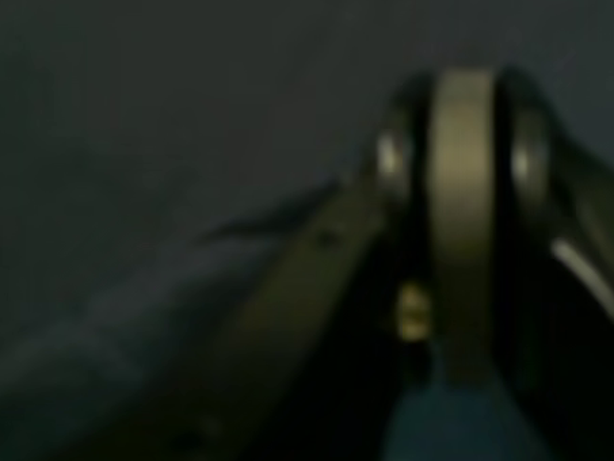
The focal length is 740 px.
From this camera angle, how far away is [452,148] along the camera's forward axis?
0.091 m

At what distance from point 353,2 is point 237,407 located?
144 mm

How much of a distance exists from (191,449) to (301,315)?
0.017m

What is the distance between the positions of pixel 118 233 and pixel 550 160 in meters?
0.144

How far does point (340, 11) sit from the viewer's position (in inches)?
7.42

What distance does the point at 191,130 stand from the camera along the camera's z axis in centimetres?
20.2

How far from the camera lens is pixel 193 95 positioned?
0.662ft

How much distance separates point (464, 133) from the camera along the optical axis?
0.301 ft

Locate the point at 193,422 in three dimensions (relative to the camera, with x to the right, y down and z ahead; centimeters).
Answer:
(-0.8, 1.5, 6.2)

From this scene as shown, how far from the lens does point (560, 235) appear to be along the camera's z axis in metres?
0.080

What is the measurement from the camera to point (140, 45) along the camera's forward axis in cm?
20.7

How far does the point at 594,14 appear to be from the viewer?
0.165 m

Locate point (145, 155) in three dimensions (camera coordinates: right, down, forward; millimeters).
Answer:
(-39, -20, 206)

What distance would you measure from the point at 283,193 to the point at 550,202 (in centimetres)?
11.4

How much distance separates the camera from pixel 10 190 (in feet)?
0.718

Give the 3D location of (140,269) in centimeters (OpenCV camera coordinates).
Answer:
(-4.0, 0.9, 20.5)

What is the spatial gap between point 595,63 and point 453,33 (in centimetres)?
3.6
